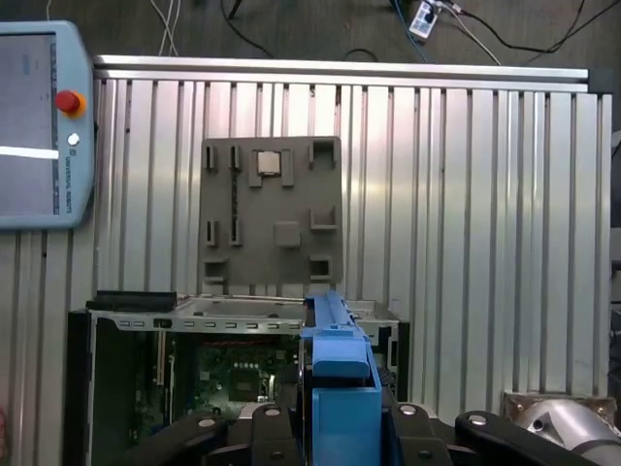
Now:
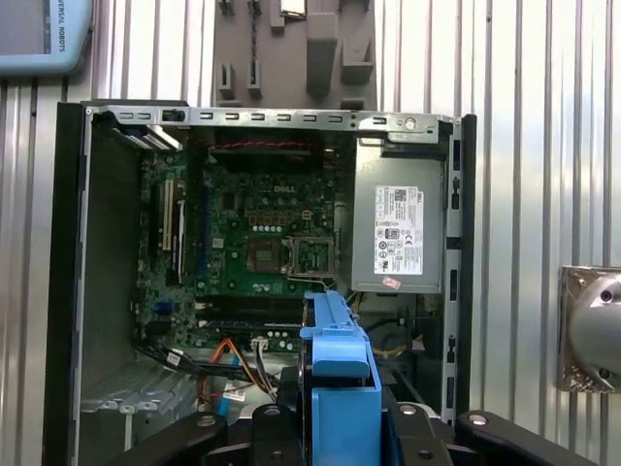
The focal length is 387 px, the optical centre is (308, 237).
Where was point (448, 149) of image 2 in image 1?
[387, 347]
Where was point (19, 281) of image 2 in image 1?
[32, 403]
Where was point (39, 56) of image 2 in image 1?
[49, 216]
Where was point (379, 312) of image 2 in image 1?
hidden
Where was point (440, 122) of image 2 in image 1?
[380, 329]
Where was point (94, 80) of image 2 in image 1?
[96, 228]
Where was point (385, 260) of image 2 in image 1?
hidden
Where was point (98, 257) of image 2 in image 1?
[102, 423]
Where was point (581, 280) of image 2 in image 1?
[519, 405]
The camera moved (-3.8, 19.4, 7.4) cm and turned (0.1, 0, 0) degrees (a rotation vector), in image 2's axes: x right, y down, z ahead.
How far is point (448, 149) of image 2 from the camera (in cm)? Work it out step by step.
Match in image 1: (387, 347)
Lens distortion: small
With the camera's turn undone = (387, 347) rotated by (-0.1, 0, 0) degrees = (387, 348)
Shift in y = 348 − 149 = 199 px
Pixels from centre = 348 − 237 = 111 px
Depth = (focal length × move down − pixels from centre × move ahead) ÷ shift = (387 × 19.4 − 111 × 7.4) ÷ 199 = (7507.8 − 821.4) ÷ 199 = 6686.4 ÷ 199 = 33.6 cm
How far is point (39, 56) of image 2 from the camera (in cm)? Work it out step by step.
Match in image 1: (49, 216)
Lens distortion: small
With the camera's turn undone = (49, 216) rotated by (-0.1, 0, 0) degrees = (49, 217)
Shift in y = 217 − 56 = 161 px
Pixels from centre = 217 − 237 = -20 px
Depth = (focal length × move down − pixels from centre × move ahead) ÷ shift = (387 × 19.4 − (-20) × 7.4) ÷ 161 = (7507.8 − (-148)) ÷ 161 = 7655.8 ÷ 161 = 47.6 cm
